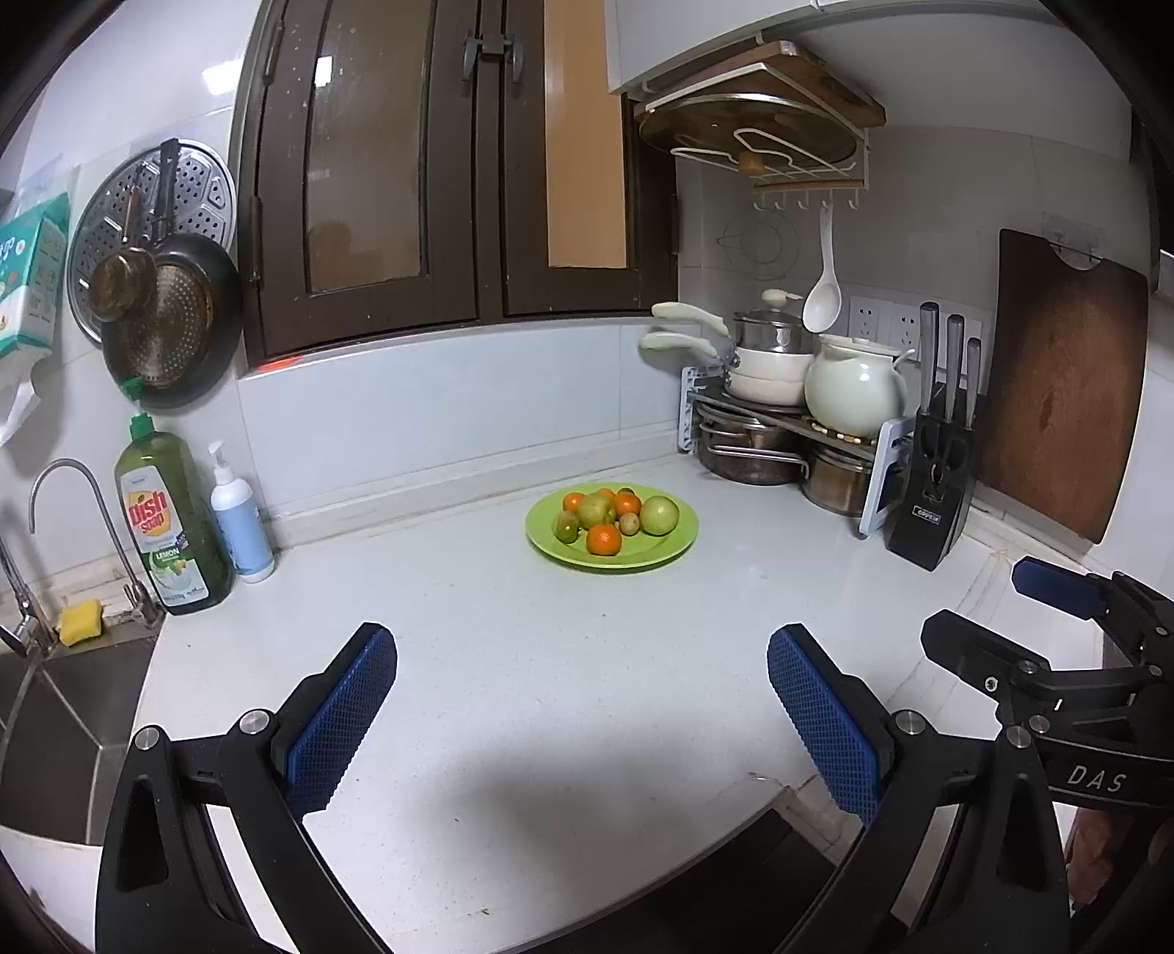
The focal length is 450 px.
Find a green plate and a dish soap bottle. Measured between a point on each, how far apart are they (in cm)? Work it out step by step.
Green plate: at (642, 551), depth ≈ 53.7 cm
Dish soap bottle: at (234, 505), depth ≈ 42.8 cm
Difference across the image ≈ 49.7 cm
Depth difference = 53.7 - 42.8 = 10.9 cm
Straight-line distance = sqrt(difference across the image^2 + depth difference^2) = sqrt(49.7^2 + 10.9^2) = 50.9 cm
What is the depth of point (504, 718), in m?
0.327
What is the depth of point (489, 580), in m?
0.500
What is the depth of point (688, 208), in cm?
71.7
